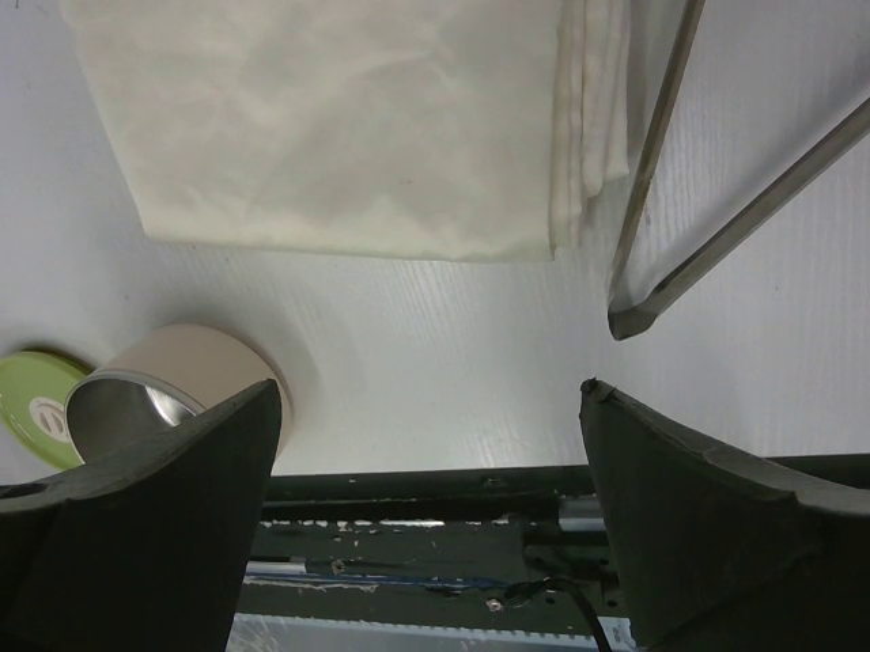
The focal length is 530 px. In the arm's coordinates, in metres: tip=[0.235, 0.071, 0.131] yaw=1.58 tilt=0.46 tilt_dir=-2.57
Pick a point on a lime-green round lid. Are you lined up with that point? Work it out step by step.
Lime-green round lid: pixel (37, 381)
Going straight down, the gripper lands at: (488, 259)
Offset right in the image ~ -0.320 m
Offset up in the image ~ -0.129 m
Image right, in the arm's axes = (cos(yaw), sin(yaw)) = (cos(1.58), sin(1.58)) = (-0.009, 1.000)
Image up, in the arm's axes = (-sin(yaw), cos(yaw)) = (-1.000, -0.009)
Move = offset right * image right + offset up * image up = -0.320 * (-0.009, 1.000) + (-0.129) * (-1.000, -0.009) = (0.132, -0.319) m
New position = tip + move = (0.235, 0.071) + (0.132, -0.319) = (0.367, -0.248) m
Distance to move = sqrt(0.132**2 + (-0.319)**2) = 0.345 m
Lined up (within 0.02 m)? 0.345 >= 0.02, so no
